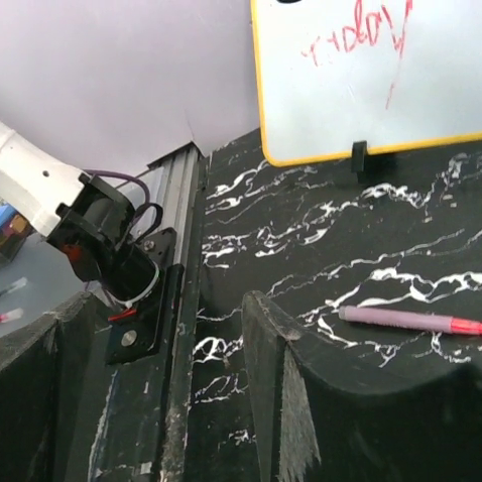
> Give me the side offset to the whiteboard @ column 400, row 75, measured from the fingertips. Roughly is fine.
right: 21 centimeters
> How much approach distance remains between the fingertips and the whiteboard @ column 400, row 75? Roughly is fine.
roughly 29 centimeters
